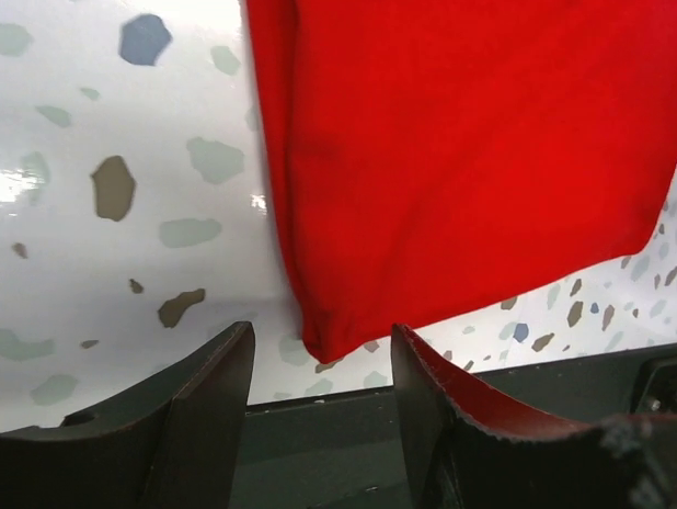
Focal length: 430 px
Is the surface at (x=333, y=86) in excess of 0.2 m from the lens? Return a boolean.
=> False
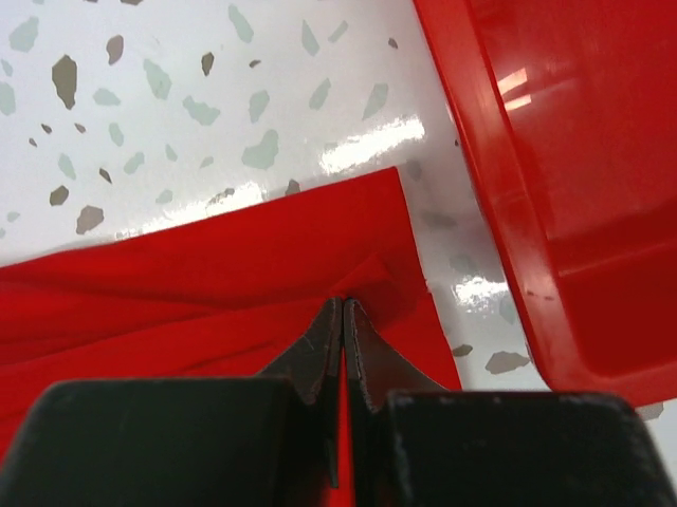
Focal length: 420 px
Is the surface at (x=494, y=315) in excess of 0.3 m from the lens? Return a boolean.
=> False
